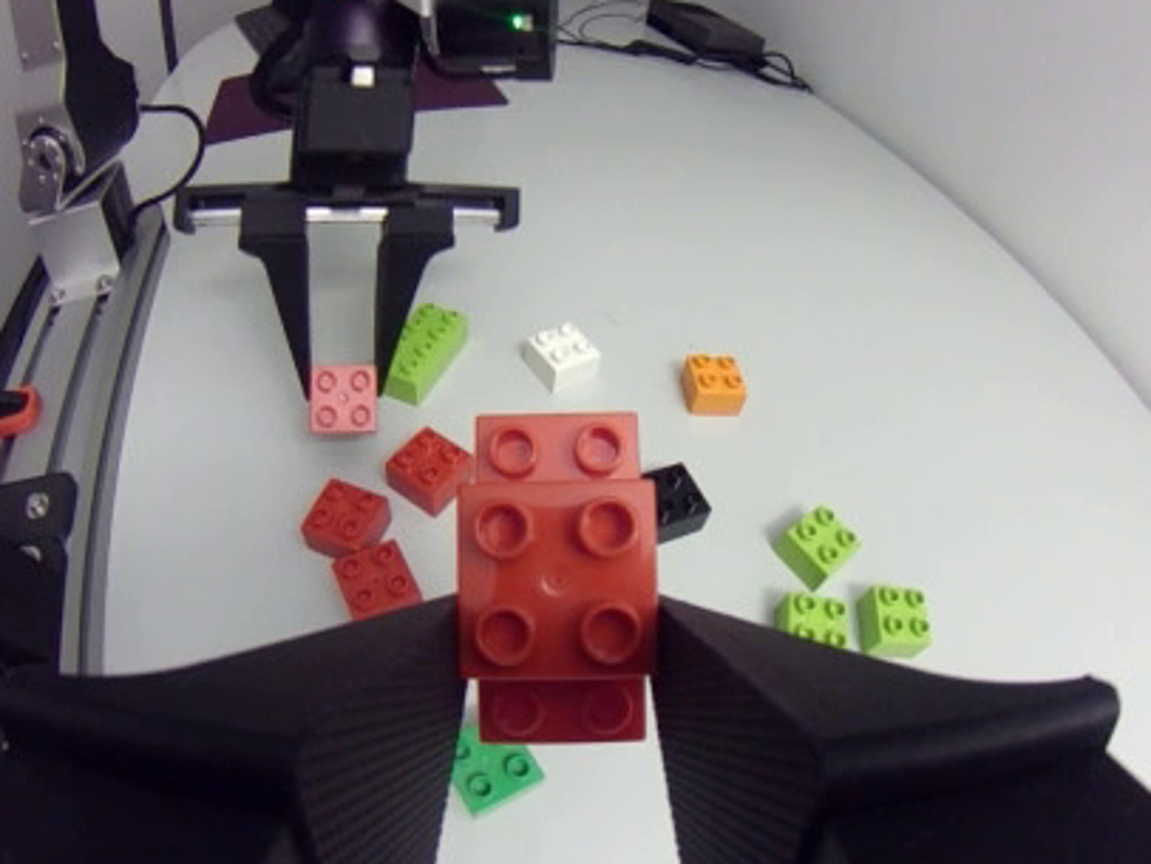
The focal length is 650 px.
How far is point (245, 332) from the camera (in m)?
0.38
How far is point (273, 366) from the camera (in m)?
0.36
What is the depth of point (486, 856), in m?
0.21
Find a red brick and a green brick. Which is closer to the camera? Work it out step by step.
Red brick: pixel (432, 463), depth ~ 30.4 cm
Green brick: pixel (432, 341), depth ~ 35.7 cm
Compare the depths: 30.4 < 35.7
Answer: red brick
